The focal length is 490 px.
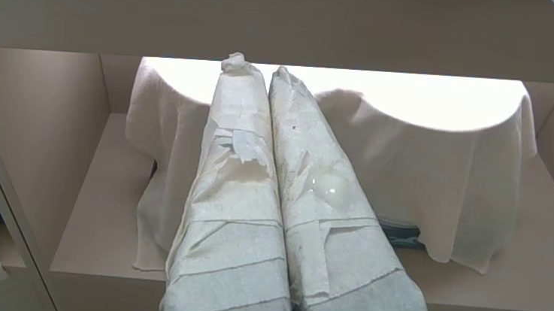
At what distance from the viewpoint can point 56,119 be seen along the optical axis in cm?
66.3

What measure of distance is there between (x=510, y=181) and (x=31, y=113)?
0.636 metres

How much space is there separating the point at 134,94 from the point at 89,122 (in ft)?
0.564

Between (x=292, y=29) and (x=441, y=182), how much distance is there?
1.116ft

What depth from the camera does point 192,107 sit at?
0.611 meters

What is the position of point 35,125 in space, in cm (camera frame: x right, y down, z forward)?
(-31.6, -3.8, 60.5)

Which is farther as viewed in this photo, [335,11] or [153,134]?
[153,134]

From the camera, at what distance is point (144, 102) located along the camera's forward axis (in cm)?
67.7

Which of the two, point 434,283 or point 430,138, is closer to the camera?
point 430,138

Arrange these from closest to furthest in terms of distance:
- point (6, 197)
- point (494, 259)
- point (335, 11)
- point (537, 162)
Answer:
point (335, 11) < point (6, 197) < point (494, 259) < point (537, 162)

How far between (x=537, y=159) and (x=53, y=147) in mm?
850

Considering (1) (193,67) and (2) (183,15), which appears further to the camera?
(1) (193,67)

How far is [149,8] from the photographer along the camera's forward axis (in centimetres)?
38.2

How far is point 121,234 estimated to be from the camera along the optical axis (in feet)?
2.442

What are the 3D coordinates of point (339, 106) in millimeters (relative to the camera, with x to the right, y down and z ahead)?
(77, -64, 629)

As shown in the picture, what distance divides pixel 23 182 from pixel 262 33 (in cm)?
38.7

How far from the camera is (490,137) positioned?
2.050ft

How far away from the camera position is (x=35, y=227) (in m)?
0.637

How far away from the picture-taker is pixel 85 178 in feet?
2.646

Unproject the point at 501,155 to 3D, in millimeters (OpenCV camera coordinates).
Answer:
(284, -1, 654)

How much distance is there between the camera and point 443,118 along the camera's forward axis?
0.615 metres

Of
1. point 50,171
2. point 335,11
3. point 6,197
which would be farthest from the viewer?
point 50,171

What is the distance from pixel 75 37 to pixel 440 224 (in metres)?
0.509
